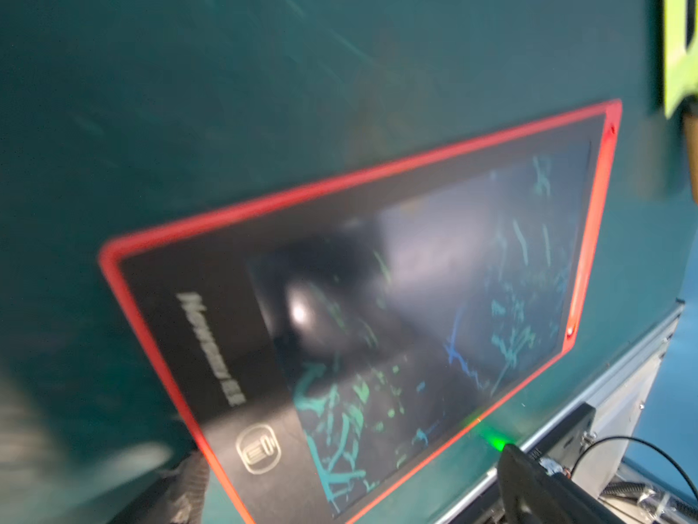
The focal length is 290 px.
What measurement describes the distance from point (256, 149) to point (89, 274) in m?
0.046

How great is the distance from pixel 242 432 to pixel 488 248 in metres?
0.121

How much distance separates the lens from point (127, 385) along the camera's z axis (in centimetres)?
7.4

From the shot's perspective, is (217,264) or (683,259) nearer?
(217,264)

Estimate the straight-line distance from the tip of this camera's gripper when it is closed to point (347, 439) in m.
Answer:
0.032

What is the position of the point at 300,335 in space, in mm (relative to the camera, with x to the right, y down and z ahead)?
(-16, 23, 96)

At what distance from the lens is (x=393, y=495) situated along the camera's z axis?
0.499ft

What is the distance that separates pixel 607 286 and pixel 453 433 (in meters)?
0.163

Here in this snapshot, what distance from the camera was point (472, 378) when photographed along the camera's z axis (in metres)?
0.157

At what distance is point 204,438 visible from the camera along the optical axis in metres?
0.088

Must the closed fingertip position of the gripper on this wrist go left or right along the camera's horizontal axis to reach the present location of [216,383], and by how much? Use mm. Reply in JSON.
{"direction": "left", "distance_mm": 41}

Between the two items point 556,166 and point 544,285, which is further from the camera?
point 544,285

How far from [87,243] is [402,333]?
101 millimetres

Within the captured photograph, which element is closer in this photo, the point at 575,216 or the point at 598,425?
the point at 575,216

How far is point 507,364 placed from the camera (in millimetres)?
173

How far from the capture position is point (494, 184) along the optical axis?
0.123 metres

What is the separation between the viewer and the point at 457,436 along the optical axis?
0.549 feet

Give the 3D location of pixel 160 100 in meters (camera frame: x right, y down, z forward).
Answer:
(-0.040, -0.031, 0.065)

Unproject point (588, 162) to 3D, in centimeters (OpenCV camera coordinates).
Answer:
(12.4, -4.8, 15.4)

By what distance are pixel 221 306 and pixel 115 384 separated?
0.100 ft

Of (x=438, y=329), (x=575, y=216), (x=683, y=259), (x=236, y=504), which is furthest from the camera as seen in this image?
(x=683, y=259)

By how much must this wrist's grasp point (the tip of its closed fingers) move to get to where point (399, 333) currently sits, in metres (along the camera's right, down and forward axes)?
(0.019, -0.030, 0.028)

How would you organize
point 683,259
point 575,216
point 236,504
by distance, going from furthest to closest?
point 683,259, point 575,216, point 236,504

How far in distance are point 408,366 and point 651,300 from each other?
1.023 ft

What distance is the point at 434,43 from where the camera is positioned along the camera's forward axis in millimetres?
93

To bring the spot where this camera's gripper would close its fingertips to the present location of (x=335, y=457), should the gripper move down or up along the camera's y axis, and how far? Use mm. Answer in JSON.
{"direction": "down", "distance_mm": 20}

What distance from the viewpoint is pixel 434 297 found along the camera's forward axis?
0.405 ft
